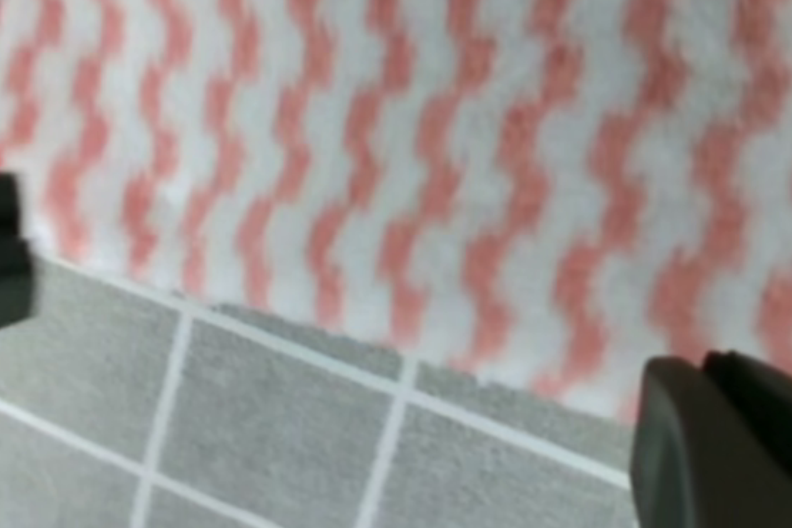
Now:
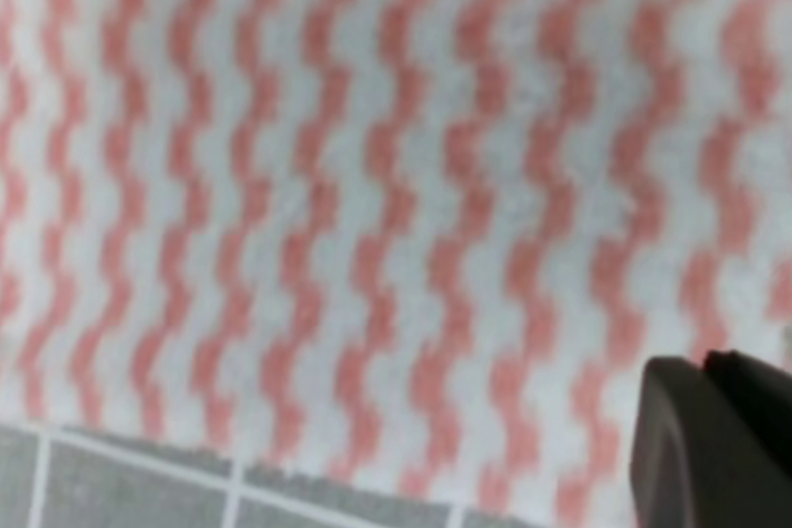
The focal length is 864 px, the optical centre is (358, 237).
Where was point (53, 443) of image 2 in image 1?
[195, 322]
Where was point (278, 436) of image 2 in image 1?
[478, 337]
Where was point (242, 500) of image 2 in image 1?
[410, 407]
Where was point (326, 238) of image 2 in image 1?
[563, 112]
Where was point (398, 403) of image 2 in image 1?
[632, 314]
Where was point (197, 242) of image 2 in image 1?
[397, 107]
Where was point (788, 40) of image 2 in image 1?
out of view
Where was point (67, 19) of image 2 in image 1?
out of view
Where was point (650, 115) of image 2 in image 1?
out of view
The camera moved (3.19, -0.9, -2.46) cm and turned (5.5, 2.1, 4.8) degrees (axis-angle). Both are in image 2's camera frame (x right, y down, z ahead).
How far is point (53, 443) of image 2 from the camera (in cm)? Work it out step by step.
In image 1: (195, 322)
Lens distortion: small
Corrected for the turn = (195, 322) rotated by (-5.5, -2.1, -4.8) degrees = (171, 423)
Shift in x = 171 - 53 = 118 px
Pixels from centre = 171 - 358 = -187 px
Depth = (focal length × move right - pixels from centre × move ahead) / shift = (864 × 3.19 - (-187) × (-2.46)) / 118 = (2756.16 - 460.02) / 118 = 2296.14 / 118 = 19.5 cm
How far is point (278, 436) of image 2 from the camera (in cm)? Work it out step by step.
In image 1: (478, 337)
Lens distortion: small
Corrected for the turn = (478, 337) rotated by (-5.5, -2.1, -4.8) degrees = (459, 412)
Shift in x = 459 - 278 = 181 px
Pixels from centre = 459 - 358 = 101 px
Depth = (focal length × move right - pixels from centre × move ahead) / shift = (864 × 3.19 - 101 × (-2.46)) / 181 = (2756.16 - (-248.46)) / 181 = 3004.62 / 181 = 16.6 cm
